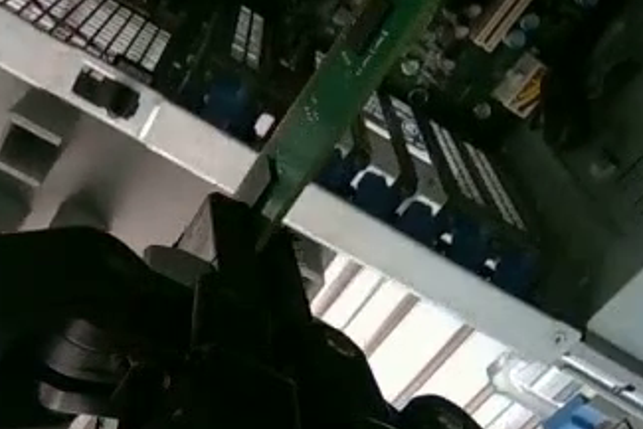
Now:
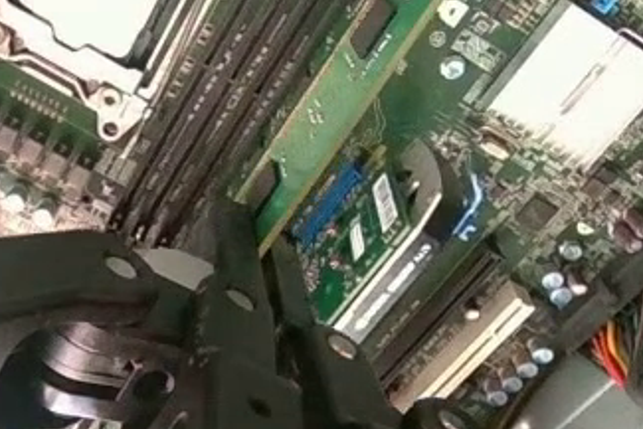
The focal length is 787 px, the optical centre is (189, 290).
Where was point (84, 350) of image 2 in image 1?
moved
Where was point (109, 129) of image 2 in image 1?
out of view
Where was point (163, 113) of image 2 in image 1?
out of view
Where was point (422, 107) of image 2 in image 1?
out of view
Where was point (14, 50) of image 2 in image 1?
out of view
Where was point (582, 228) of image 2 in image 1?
out of view
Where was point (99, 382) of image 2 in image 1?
moved
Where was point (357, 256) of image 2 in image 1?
out of view
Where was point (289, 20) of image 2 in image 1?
out of view
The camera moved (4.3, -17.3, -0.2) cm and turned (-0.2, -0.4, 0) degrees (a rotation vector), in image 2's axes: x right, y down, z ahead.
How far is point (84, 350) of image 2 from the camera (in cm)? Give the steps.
In image 1: it moved, so can't triangulate
Estimated depth ≈ 11.4 cm
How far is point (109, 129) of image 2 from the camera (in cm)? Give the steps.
In image 1: out of view, so can't triangulate
Estimated depth ≈ 29.7 cm
